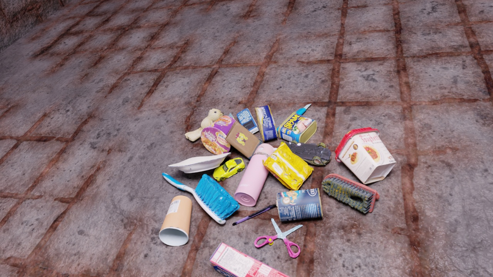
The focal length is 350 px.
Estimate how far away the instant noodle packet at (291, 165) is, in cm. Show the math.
Opposite edges: (272, 153), (304, 181)
True size parallel to the image plane ≈ 12.1 cm
Size in pixels = √((304 − 272)² + (181 − 153)²) = 43 px
Depth = focal length × true size ÷ size in pixels = 350 × 12.1 ÷ 43 = 98.5 cm
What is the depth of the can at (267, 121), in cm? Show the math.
Opposite edges: (262, 106), (270, 140)
True size parallel to the image plane ≈ 11.7 cm
Size in pixels = √((270 − 262)² + (140 − 106)²) = 35 px
Depth = focal length × true size ÷ size in pixels = 350 × 11.7 ÷ 35 = 117.0 cm
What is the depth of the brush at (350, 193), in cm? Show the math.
Opposite edges: (324, 178), (374, 204)
True size parallel to the image plane ≈ 14.9 cm
Size in pixels = √((374 − 324)² + (204 − 178)²) = 56 px
Depth = focal length × true size ÷ size in pixels = 350 × 14.9 ÷ 56 = 93.1 cm
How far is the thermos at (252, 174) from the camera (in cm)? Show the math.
Opposite edges: (268, 144), (242, 205)
True size parallel to the image plane ≈ 19.3 cm
Size in pixels = √((268 − 242)² + (205 − 144)²) = 66 px
Depth = focal length × true size ÷ size in pixels = 350 × 19.3 ÷ 66 = 102.3 cm
